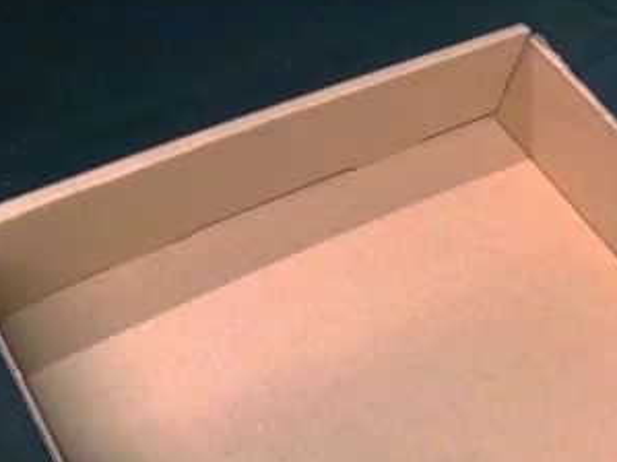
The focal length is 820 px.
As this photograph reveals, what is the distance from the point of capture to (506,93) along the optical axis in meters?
0.31

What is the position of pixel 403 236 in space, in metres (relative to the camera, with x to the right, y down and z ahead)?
(0.032, 0.002, 0.278)

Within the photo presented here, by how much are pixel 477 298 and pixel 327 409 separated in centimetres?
6.7

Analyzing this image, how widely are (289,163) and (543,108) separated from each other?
97 millimetres

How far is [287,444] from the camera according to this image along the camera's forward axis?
227mm

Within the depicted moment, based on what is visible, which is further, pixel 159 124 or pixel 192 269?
pixel 159 124

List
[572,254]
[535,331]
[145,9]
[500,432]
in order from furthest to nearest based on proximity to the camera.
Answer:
[145,9] > [572,254] > [535,331] > [500,432]

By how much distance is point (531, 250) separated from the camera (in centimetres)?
28.3

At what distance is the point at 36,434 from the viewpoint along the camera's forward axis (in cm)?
21.8

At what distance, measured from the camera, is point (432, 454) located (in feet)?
0.76

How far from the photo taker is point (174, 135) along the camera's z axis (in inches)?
11.48

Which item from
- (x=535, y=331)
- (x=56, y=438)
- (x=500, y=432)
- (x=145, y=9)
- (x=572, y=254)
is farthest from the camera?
(x=145, y=9)

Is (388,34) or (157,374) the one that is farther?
(388,34)

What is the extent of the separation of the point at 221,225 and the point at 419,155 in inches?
3.15

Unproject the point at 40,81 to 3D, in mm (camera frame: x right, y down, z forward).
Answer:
(-95, -53, 295)

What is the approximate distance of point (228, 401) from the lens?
9.15 inches

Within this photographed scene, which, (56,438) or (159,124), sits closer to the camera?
(56,438)

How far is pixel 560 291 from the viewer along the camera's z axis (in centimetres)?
27.5

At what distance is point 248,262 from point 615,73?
187 mm

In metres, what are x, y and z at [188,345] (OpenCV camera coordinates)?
(-0.036, 0.034, 0.241)

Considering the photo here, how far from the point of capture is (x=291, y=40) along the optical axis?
328mm

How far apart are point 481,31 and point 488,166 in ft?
0.25

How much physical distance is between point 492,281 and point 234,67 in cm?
12.7
